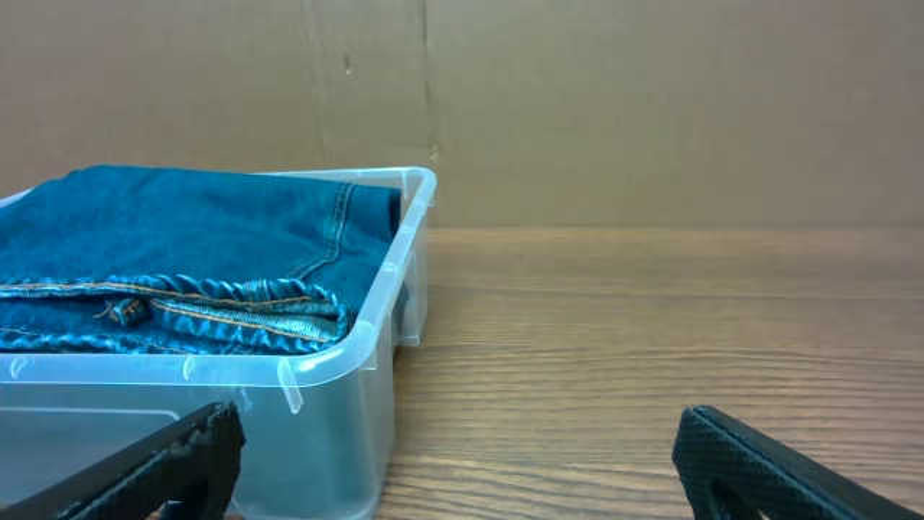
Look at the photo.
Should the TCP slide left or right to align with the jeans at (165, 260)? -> Left
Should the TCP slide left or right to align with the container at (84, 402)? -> Left
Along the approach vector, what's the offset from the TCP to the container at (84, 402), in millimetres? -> ~92 millimetres
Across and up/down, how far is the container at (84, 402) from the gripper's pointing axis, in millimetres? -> Left 171 millimetres, down 76 millimetres
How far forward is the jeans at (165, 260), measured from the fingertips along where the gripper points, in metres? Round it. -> ~0.19 metres
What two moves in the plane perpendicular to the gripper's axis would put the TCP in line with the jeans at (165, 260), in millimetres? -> Left 185 millimetres, down 52 millimetres
